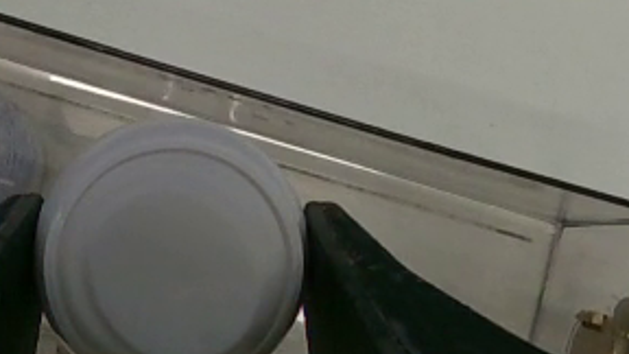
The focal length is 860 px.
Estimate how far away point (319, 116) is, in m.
0.260
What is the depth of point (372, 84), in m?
0.267
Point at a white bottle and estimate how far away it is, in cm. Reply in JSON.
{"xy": [173, 263], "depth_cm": 12.4}
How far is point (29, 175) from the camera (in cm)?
21.4
